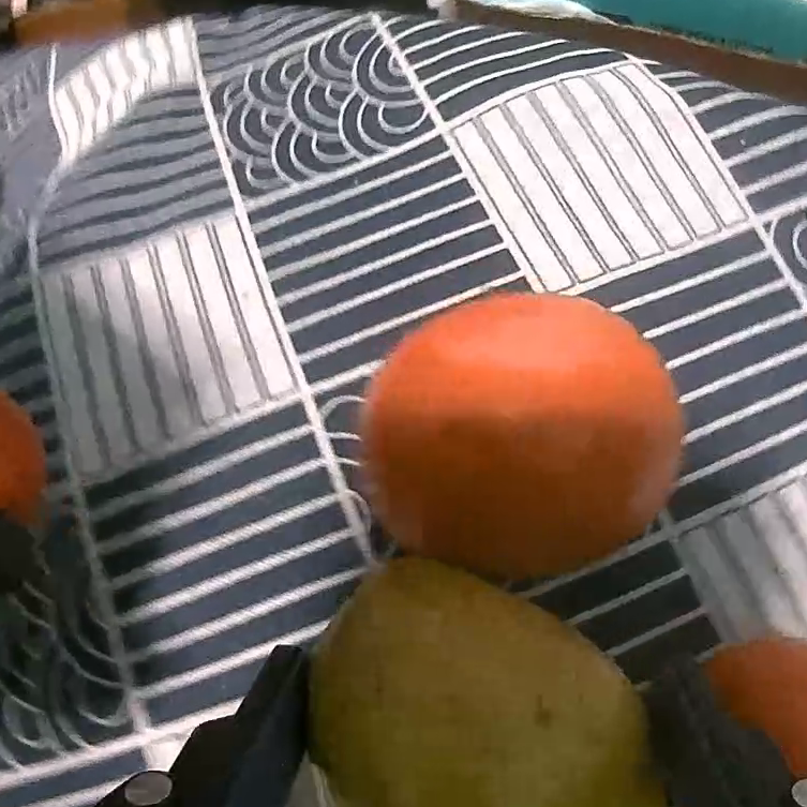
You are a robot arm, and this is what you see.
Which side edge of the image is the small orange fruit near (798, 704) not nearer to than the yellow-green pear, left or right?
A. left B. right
A. left
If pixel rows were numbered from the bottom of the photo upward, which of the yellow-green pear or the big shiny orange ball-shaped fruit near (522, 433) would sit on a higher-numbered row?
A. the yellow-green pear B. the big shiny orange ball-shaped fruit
B. the big shiny orange ball-shaped fruit
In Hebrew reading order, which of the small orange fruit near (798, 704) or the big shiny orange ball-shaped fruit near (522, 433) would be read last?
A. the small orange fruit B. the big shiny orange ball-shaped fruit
B. the big shiny orange ball-shaped fruit
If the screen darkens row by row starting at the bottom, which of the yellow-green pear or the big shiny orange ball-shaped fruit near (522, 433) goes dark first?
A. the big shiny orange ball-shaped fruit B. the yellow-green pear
B. the yellow-green pear
